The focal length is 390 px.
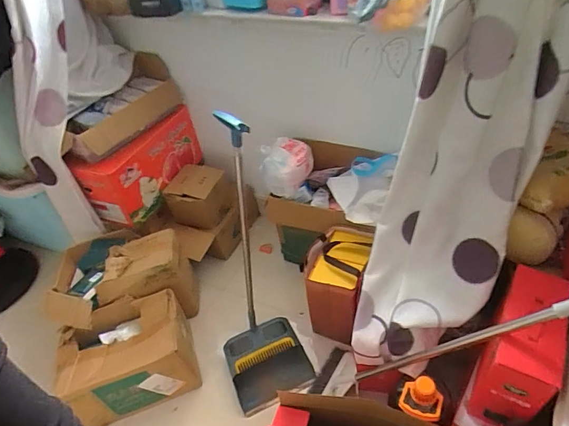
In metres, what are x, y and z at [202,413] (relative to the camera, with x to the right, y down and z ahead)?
(-0.242, 0.599, 1.170)

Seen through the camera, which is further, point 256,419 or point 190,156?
point 190,156

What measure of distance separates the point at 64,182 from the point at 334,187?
87.8cm

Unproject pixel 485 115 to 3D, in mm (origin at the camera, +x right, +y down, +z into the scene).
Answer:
(391, -189, 740)

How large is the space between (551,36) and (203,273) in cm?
124.6

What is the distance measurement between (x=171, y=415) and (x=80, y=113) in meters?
1.011

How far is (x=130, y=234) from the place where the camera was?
1366 millimetres

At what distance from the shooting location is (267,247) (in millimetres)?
1533

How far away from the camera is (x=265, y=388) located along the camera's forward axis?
1.143m

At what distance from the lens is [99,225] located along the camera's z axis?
1.408 metres

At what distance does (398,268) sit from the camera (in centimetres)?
95.5

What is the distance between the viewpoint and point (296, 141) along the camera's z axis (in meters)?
1.238

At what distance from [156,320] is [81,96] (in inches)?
30.81

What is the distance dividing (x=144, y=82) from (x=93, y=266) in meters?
0.683

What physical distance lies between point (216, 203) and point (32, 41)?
0.687m

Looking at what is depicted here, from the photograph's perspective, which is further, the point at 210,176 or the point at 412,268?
the point at 210,176

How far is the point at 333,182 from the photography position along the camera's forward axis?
123.8 cm

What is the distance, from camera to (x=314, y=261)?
114.5 centimetres

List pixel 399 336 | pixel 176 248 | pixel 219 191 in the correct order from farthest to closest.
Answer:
pixel 219 191 → pixel 176 248 → pixel 399 336

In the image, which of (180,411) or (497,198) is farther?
(180,411)

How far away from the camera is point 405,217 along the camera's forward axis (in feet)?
3.054

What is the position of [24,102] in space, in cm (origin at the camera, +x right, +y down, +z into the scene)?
(-77.4, -33.0, 122.2)

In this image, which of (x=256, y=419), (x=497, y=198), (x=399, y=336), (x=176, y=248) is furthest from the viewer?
(x=176, y=248)
